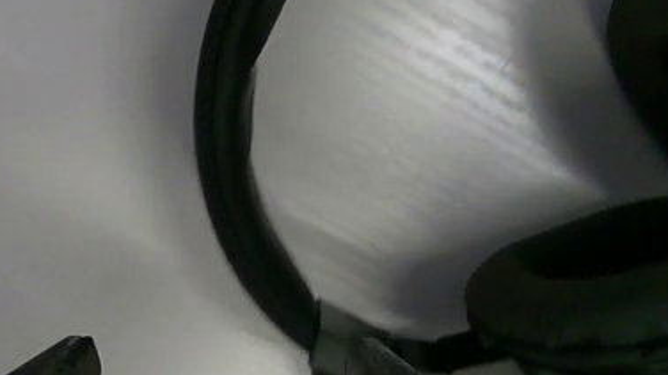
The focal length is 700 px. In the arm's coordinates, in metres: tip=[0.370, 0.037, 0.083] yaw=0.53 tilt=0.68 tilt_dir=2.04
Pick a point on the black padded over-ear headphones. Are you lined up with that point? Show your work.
Black padded over-ear headphones: pixel (652, 310)
Where the gripper would land, going straight down: (214, 281)
Offset right in the picture ≈ 0.099 m
Offset up in the picture ≈ 0.006 m (measured in the arm's xy plane; from this camera angle, the point appears below the landing spot)
Picture right, in the arm's axes = (cos(yaw), sin(yaw)) = (cos(0.53), sin(0.53)) = (0.863, 0.506)
Picture up, in the arm's axes = (-sin(yaw), cos(yaw)) = (-0.506, 0.863)
Move = offset right × picture right + offset up × picture up = 0.099 × (0.863, 0.506) + 0.006 × (-0.506, 0.863) = (0.082, 0.055) m
New position = tip + move = (0.370, 0.037) + (0.082, 0.055) = (0.452, 0.092) m
Distance to move = √(0.082² + 0.055²) = 0.099 m
Lined up (within 0.02 m)? 0.099 ≥ 0.02, so no
